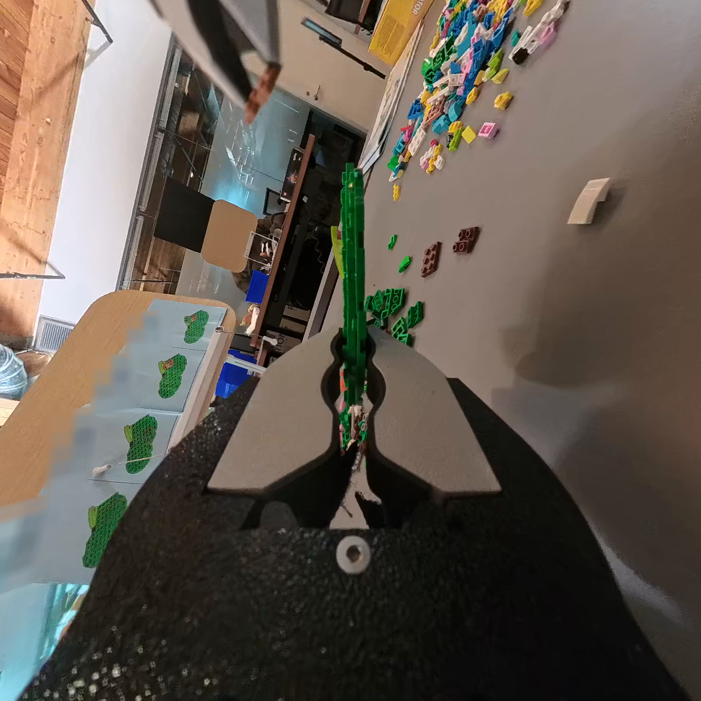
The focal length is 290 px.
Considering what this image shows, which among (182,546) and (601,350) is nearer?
(182,546)

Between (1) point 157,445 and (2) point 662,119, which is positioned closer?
(2) point 662,119

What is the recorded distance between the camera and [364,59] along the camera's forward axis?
3599 mm

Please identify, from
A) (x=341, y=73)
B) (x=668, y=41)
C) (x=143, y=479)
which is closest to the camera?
(x=668, y=41)

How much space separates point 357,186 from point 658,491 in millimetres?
127

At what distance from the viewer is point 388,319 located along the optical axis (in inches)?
10.98

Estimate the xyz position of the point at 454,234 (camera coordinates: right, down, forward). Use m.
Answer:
(0.075, -0.084, 0.213)

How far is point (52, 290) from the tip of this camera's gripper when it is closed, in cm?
450.1

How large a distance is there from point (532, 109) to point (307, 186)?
1.74 meters

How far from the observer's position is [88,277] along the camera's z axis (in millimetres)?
3272

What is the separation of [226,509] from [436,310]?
7.14 inches

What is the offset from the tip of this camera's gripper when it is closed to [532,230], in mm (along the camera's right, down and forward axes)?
(90, -50, 2)

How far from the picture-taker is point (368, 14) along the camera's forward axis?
6.796ft

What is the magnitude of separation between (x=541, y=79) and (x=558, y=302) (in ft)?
0.48

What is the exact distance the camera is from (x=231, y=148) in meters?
3.44

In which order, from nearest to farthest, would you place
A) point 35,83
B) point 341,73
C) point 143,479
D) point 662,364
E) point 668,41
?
1. point 662,364
2. point 668,41
3. point 143,479
4. point 35,83
5. point 341,73

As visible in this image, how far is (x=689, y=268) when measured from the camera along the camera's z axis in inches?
3.41

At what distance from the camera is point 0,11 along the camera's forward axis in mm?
2420

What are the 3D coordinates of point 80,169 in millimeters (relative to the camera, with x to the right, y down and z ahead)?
(-2805, -1882, 3060)

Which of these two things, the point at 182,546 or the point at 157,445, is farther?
the point at 157,445

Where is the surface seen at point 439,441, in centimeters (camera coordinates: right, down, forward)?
(2.2, 2.3, 7.4)

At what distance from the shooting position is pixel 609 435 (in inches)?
3.69

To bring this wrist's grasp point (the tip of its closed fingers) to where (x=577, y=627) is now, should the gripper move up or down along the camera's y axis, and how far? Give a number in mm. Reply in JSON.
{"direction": "down", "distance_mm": 49}

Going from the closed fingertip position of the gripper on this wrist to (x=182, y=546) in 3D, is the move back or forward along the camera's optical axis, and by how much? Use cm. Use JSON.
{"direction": "back", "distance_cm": 9.0}

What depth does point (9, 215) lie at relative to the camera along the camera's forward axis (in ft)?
9.58

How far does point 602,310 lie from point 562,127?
105 millimetres

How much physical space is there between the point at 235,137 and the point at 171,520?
14.441 feet
